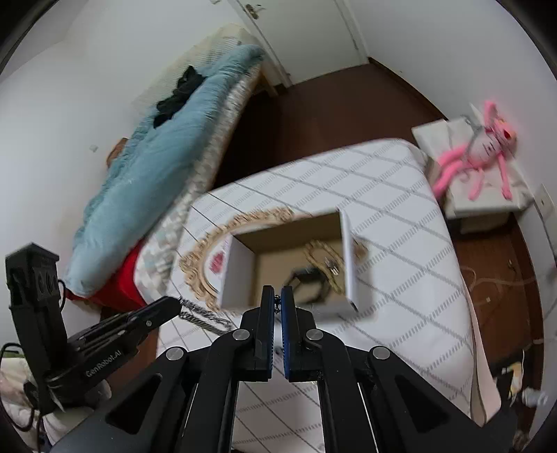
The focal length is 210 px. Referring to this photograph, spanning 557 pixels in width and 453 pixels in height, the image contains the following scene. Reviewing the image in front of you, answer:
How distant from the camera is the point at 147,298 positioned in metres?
0.494

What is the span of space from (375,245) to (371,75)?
1945 millimetres

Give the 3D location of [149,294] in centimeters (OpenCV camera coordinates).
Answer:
(-34.3, 15.4, 48.8)

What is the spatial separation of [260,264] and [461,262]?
0.691m

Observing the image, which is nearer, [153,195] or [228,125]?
[153,195]

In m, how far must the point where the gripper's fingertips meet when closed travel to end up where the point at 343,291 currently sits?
0.182

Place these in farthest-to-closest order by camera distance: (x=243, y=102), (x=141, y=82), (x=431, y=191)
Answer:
(x=141, y=82) > (x=243, y=102) > (x=431, y=191)

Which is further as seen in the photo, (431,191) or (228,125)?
(228,125)

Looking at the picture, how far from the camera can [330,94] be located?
1436 mm

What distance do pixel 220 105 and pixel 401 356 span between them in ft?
3.810

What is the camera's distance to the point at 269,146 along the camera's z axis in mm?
1388

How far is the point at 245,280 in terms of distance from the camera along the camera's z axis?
0.350m

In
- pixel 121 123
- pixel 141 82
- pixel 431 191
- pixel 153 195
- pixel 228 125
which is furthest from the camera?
pixel 121 123

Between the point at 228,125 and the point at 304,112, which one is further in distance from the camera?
the point at 304,112

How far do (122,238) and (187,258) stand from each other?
22.8 cm

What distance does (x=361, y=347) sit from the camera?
23.5cm

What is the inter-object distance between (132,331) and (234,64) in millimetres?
1593

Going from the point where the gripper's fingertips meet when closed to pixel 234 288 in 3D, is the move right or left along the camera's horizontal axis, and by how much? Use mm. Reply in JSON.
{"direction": "left", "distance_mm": 66}

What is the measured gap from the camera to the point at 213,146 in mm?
784

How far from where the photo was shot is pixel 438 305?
0.683 feet

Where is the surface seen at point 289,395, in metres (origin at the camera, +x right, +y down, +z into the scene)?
(0.018, 0.221, 0.240)

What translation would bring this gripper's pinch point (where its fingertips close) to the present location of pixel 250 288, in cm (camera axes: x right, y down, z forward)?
(-4.6, 5.0, 22.4)

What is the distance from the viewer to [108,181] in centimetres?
123.5

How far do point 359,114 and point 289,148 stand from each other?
1.732 feet

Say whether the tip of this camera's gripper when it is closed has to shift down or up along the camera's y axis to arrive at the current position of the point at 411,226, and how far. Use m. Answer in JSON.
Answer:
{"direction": "up", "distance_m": 0.052}

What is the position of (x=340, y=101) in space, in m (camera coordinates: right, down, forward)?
(0.477, -1.008, 1.323)

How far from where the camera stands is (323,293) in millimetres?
288
